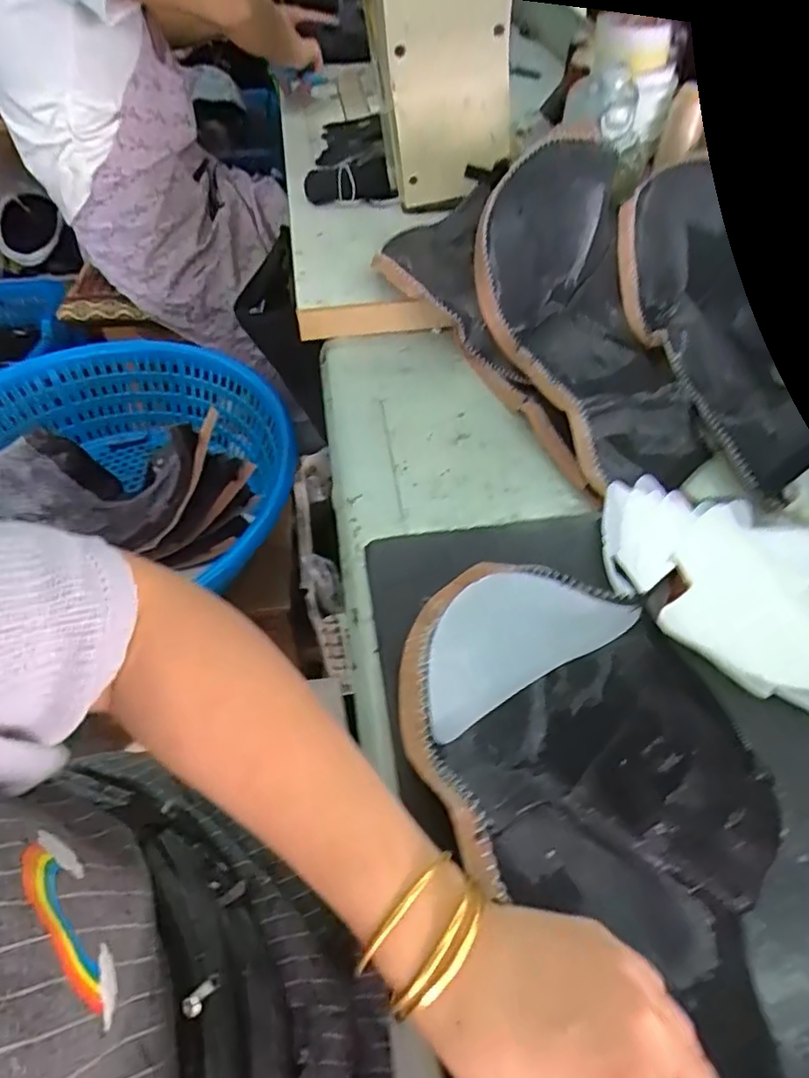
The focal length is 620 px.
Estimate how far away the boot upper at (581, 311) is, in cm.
59.0
